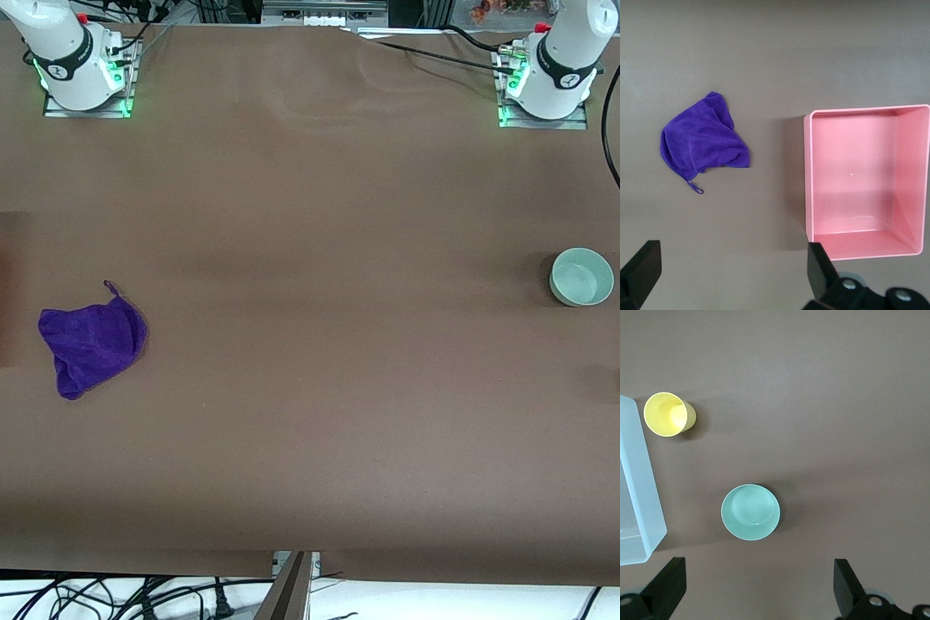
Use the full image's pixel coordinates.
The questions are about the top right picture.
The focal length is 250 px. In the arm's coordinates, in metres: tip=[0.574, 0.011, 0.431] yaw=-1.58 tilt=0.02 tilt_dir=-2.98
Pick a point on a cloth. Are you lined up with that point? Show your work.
Cloth: pixel (703, 139)
Spot straight below the gripper: (746, 156)
Error right in the picture ≈ -0.094 m
Error up in the picture ≈ 0.043 m
Picture right, in the arm's axes = (cos(yaw), sin(yaw)) = (cos(-1.58), sin(-1.58)) = (-0.009, -1.000)
Picture up, in the arm's axes = (-sin(yaw), cos(yaw)) = (1.000, -0.009)
Move = error right · picture right + error up · picture up = -0.094 · (-0.009, -1.000) + 0.043 · (1.000, -0.009) = (0.044, 0.094) m
New position = tip + move = (0.574, 0.011) + (0.044, 0.094) = (0.618, 0.105) m
Distance to move = √(0.044² + 0.094²) = 0.104 m
Lined up (within 0.02 m)? 0.104 ≥ 0.02, so no
